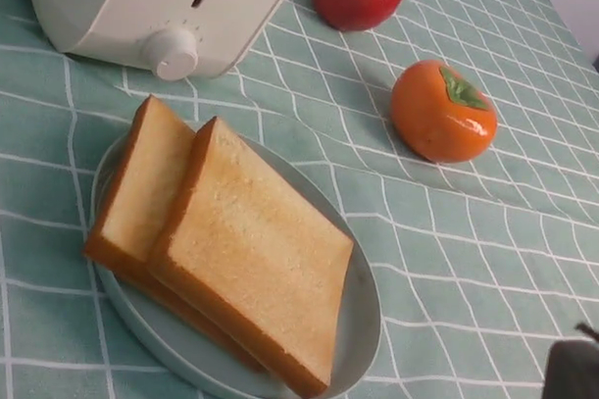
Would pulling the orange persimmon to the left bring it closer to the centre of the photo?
yes

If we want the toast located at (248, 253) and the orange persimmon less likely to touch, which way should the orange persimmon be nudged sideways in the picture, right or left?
right

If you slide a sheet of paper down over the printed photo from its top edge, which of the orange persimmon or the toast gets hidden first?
the orange persimmon

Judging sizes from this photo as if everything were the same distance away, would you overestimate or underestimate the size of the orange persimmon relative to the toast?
underestimate

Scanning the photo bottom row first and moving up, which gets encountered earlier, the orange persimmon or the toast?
the toast

